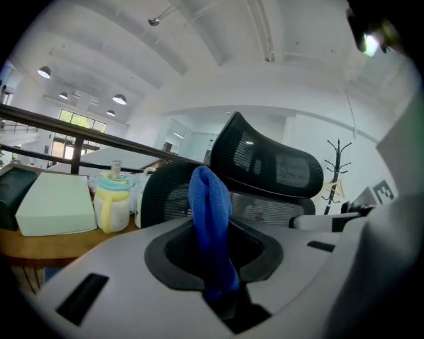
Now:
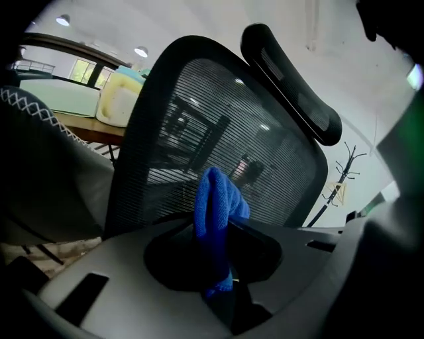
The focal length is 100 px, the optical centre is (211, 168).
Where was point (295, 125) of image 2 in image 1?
[277, 202]
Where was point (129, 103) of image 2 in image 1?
[124, 210]
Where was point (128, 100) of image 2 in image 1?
[122, 209]
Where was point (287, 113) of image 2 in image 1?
[267, 199]
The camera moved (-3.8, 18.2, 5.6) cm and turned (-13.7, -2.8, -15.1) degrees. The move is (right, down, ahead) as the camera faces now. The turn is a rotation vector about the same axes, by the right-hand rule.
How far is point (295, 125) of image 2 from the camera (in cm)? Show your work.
Match in image 1: (277, 202)
Lens distortion: too large to triangulate
Estimated depth ~ 18.7 cm
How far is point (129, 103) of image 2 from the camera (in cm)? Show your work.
Match in image 1: (124, 210)
Lens distortion: too large to triangulate
Estimated depth ~ 20.7 cm
